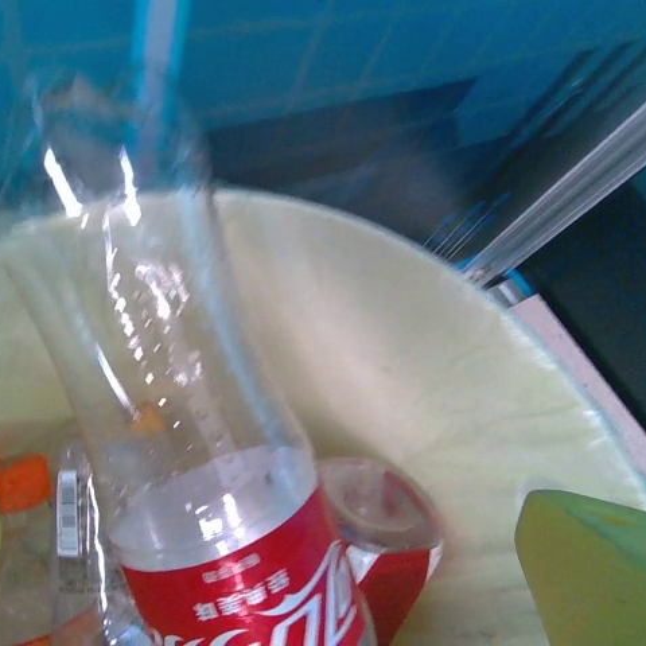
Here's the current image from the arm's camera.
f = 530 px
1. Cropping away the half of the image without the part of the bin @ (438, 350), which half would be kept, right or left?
right
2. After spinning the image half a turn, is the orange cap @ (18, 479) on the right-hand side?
yes
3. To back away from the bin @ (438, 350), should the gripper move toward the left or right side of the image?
left
